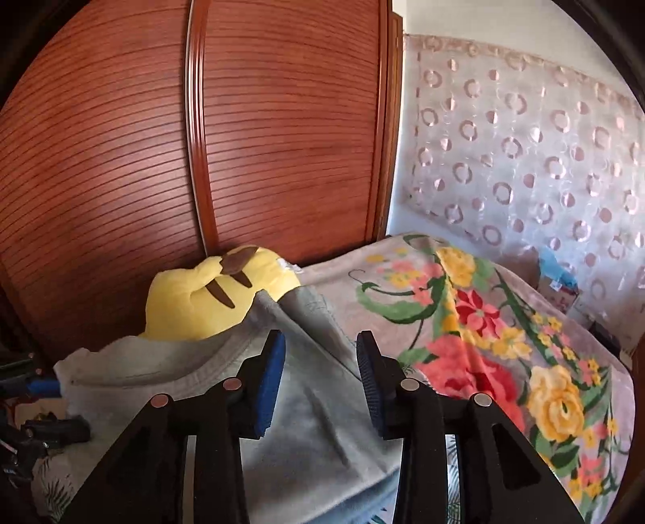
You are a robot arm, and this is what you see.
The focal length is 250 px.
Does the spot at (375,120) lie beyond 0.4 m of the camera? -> yes
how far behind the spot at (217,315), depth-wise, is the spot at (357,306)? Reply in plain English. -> Just about 0.198 m.
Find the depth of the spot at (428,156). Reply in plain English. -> 1.535 m.
